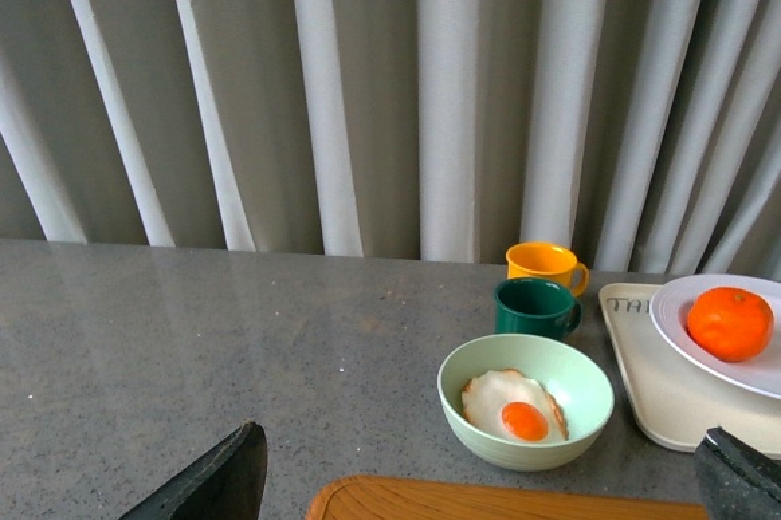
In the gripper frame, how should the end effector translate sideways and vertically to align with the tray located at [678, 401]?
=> right: 8.4 inches; down: 8.8 inches
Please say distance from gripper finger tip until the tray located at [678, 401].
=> 16.9 inches
